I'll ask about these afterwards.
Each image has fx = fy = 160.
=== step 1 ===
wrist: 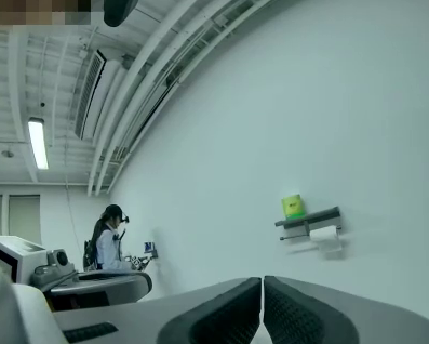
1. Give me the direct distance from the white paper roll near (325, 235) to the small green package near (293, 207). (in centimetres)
19.0 centimeters
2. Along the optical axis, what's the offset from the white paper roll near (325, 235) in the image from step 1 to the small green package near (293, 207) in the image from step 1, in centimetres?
13.6 centimeters
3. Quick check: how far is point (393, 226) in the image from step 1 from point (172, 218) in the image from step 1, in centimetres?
166.5 centimeters
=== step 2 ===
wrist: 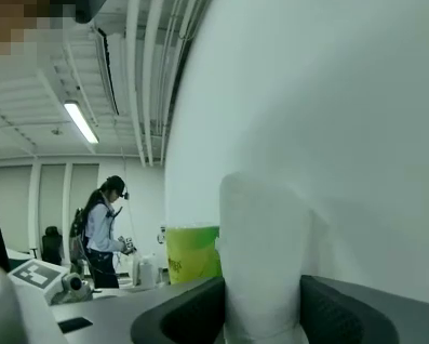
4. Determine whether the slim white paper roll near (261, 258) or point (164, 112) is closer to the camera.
the slim white paper roll near (261, 258)
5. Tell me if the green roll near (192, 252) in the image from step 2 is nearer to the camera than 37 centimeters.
yes
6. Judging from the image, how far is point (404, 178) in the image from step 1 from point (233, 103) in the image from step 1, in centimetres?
109.9 centimeters
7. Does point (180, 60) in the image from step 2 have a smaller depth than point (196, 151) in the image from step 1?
no
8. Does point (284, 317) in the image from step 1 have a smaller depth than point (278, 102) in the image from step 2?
yes
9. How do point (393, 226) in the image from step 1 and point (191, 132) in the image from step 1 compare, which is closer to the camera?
point (393, 226) in the image from step 1
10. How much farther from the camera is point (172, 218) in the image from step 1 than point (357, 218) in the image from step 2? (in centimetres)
151.2 centimeters
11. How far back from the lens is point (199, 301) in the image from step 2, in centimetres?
6.4 centimeters
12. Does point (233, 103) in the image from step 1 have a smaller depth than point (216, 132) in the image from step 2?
no
